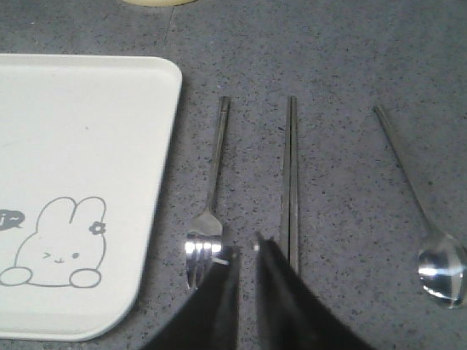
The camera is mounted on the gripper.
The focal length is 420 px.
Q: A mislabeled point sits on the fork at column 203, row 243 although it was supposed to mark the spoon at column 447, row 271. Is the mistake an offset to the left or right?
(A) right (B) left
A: B
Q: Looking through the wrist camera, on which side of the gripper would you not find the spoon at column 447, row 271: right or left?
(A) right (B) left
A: B
